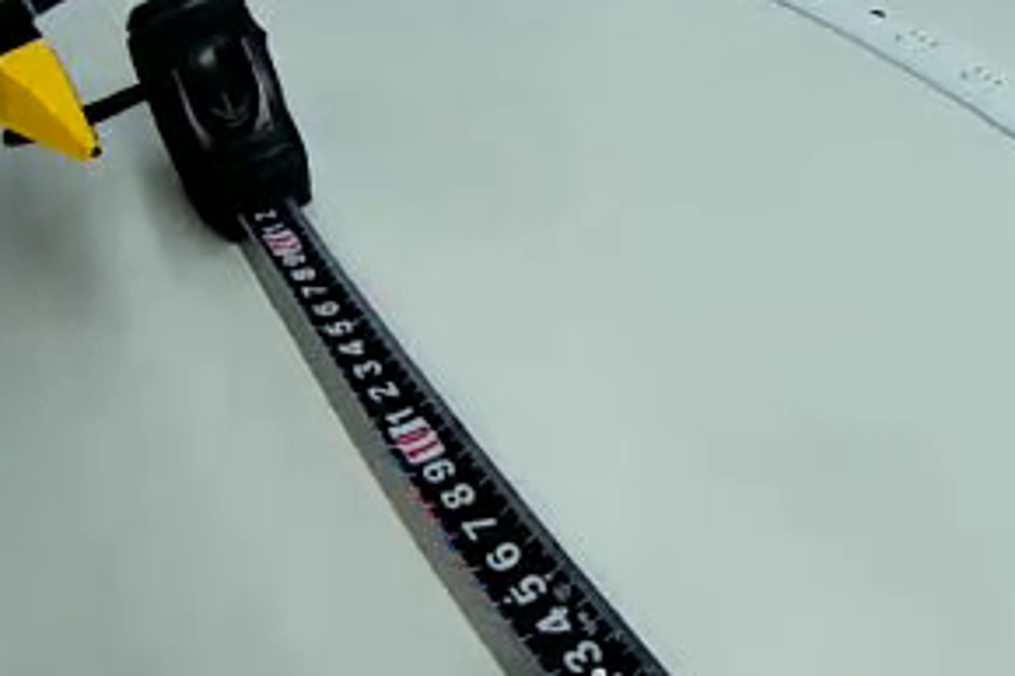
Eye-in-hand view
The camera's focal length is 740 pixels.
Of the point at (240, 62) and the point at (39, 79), the point at (39, 79) is higher.
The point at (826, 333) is 0.0 cm above the tabletop.
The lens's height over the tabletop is 17.3 cm.
